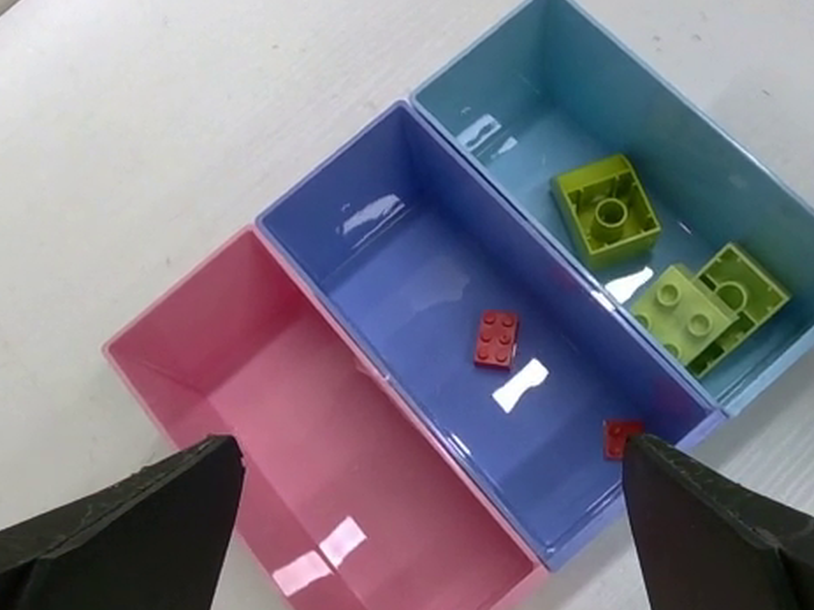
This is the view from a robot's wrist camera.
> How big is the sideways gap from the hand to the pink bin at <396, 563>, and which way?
Left 1.8 cm
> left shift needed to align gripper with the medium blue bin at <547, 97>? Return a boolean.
False
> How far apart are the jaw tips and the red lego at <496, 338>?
Roughly 15.1 cm
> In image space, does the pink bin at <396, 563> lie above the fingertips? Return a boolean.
False
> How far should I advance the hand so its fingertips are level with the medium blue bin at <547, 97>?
Roughly 22.0 cm
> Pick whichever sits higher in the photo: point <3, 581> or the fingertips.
The fingertips
